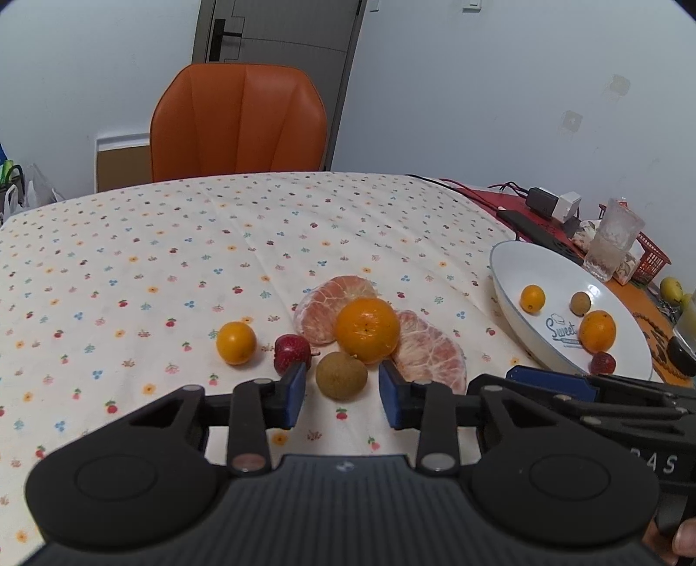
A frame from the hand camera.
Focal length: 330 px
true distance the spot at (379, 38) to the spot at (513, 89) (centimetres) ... 88
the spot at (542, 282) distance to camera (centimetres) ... 31
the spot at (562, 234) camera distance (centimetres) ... 53
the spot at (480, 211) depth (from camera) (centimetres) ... 46
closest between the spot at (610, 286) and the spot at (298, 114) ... spot at (610, 286)
